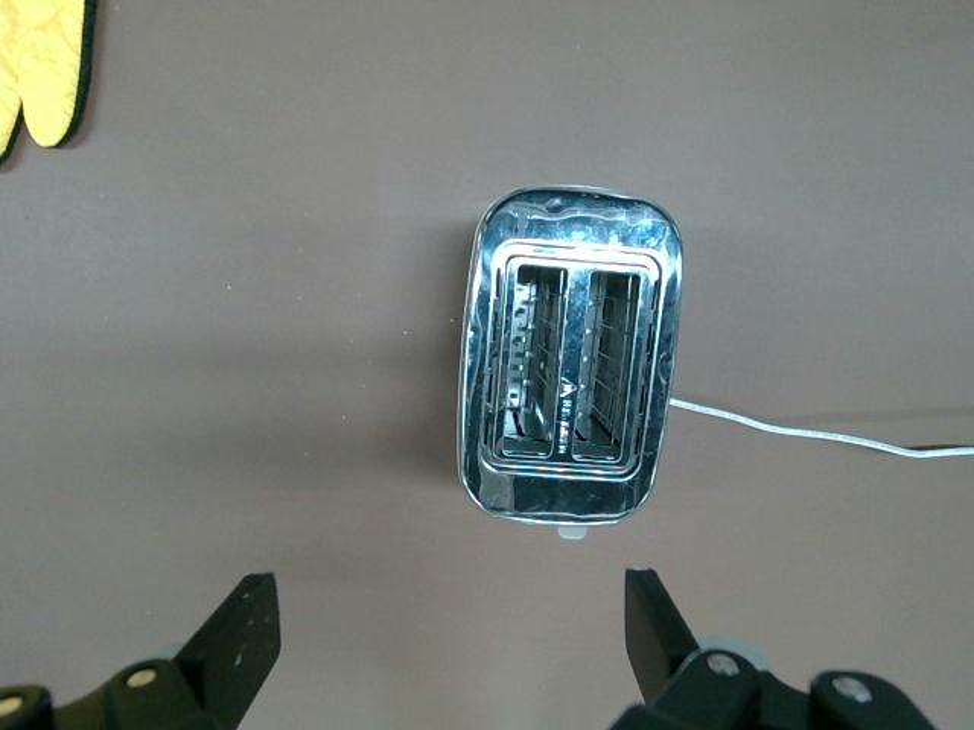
On which side, left or right, of the fingers is the toaster?
1. left
2. right
2
Moving forward 8 inches along where it's aimed, does the hand stay short of the toaster?
1. No
2. Yes
2
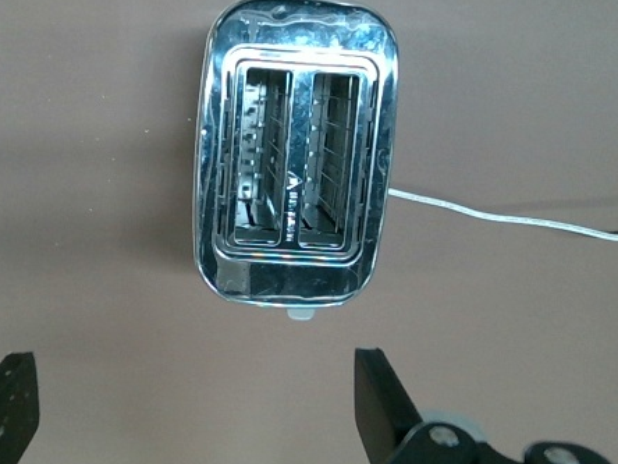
On which side, left or right, of the fingers is the toaster @ (295, 170)?
1. right
2. left
1
Moving forward 6 inches along where it's aimed, does the hand stay short of the toaster @ (295, 170)?
1. No
2. Yes
2
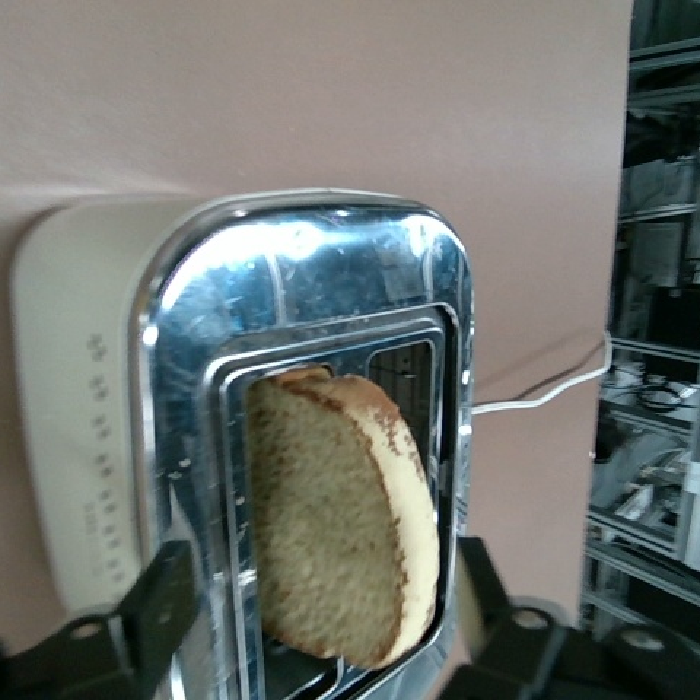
On which side, left or right, of the fingers is the toaster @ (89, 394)?
1. right
2. left
2
Moving forward 2 inches along where it's aimed, does the hand stay short of the toaster?
1. Yes
2. No
2
